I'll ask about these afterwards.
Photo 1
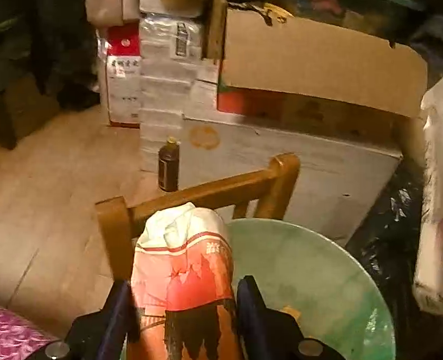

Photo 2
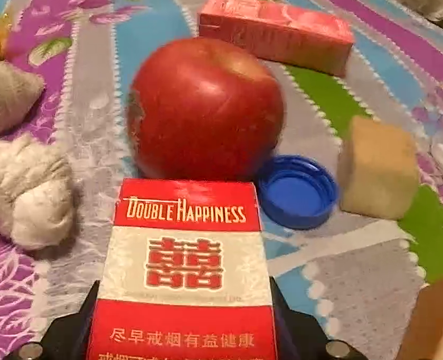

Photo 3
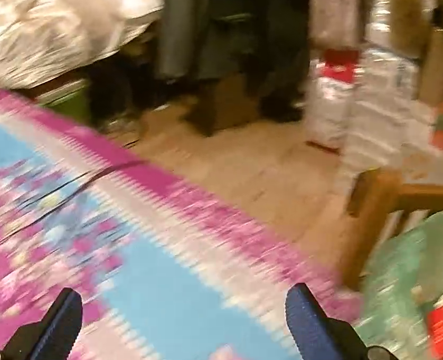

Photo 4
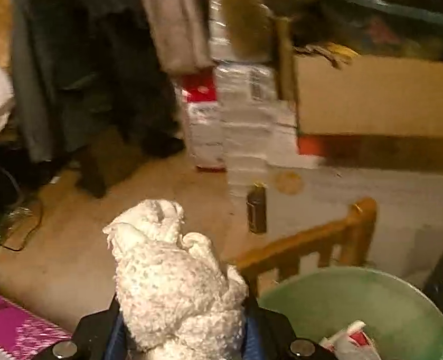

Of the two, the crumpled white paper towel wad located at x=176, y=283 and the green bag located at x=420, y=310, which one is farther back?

The green bag.

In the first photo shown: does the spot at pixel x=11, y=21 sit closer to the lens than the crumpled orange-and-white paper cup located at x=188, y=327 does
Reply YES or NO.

NO.

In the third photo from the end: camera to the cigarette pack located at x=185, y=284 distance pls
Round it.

10 cm.

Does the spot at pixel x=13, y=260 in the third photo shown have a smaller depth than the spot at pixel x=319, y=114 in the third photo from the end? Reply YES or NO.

NO.

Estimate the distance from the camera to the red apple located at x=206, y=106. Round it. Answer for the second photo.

13 cm.

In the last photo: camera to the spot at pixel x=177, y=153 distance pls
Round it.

156 cm.

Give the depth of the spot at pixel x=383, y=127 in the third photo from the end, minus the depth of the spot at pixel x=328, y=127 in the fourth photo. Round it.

-36 cm.

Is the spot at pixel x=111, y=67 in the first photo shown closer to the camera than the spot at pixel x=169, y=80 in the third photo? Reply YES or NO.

YES.

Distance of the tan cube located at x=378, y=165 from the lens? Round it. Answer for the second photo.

15 cm.

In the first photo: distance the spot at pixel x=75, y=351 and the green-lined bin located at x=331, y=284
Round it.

31 cm.

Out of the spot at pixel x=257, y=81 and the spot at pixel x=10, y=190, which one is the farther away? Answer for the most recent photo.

The spot at pixel x=10, y=190.

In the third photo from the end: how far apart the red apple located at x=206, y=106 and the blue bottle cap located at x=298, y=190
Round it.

6 cm.

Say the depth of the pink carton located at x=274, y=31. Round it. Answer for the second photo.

24 cm.

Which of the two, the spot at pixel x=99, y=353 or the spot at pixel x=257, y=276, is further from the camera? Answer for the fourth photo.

The spot at pixel x=257, y=276.

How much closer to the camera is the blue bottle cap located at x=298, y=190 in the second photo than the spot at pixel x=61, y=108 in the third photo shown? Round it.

96 cm.

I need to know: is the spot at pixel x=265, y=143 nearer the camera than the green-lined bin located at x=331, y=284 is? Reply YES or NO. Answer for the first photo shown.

NO.

